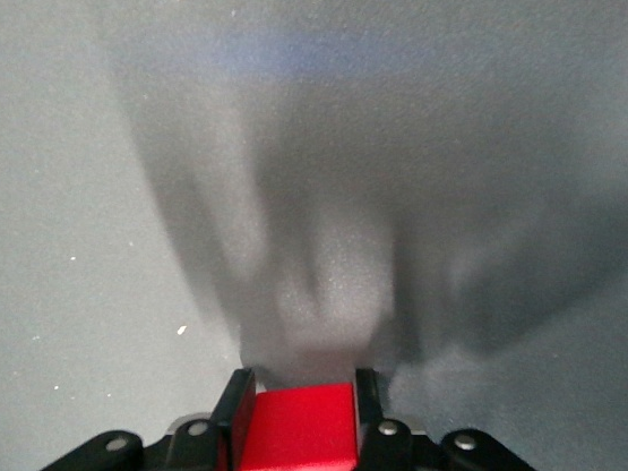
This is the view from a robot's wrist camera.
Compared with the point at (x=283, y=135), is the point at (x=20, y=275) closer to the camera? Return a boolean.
false
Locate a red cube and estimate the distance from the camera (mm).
(x=298, y=437), 126 mm
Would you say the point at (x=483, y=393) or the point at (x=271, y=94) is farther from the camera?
the point at (x=483, y=393)
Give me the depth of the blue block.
not in frame
